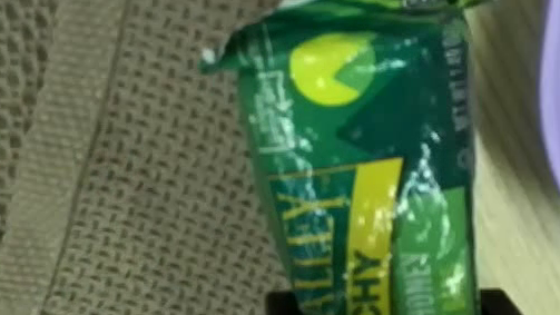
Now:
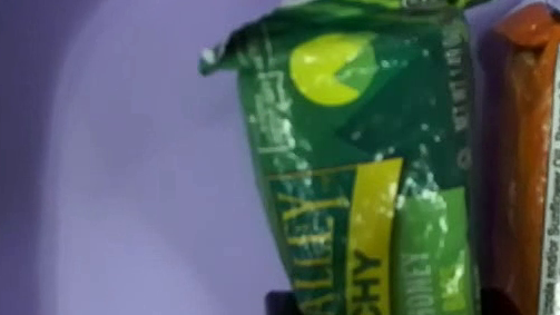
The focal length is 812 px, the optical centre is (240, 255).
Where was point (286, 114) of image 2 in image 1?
moved
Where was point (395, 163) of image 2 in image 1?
moved
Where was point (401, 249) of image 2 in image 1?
moved
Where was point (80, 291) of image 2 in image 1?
out of view
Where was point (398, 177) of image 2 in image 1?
moved
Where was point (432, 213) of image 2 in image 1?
moved
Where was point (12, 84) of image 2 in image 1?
out of view
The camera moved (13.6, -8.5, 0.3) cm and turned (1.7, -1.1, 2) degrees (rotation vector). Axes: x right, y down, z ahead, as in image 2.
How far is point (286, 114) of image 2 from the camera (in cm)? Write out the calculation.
Match in image 1: it moved, so can't triangulate
Estimated depth ≈ 13.6 cm
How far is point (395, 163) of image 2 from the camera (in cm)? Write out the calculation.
Match in image 1: it moved, so can't triangulate
Estimated depth ≈ 13.7 cm
